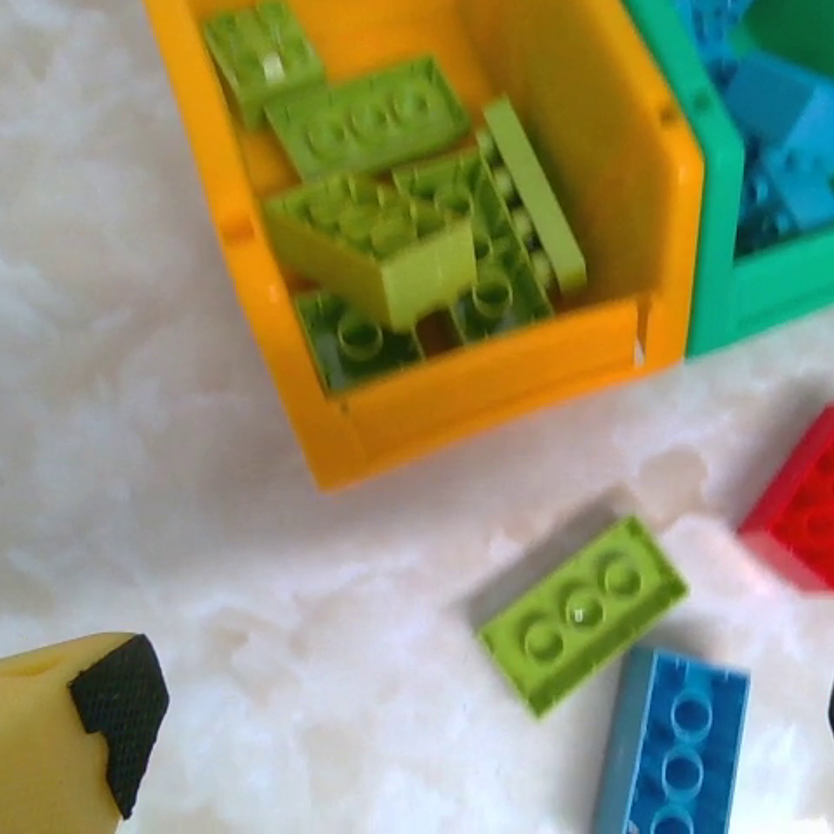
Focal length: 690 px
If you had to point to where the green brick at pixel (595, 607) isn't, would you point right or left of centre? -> left
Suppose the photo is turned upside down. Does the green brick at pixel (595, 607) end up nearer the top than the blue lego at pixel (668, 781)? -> no
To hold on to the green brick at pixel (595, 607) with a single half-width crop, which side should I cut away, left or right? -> left
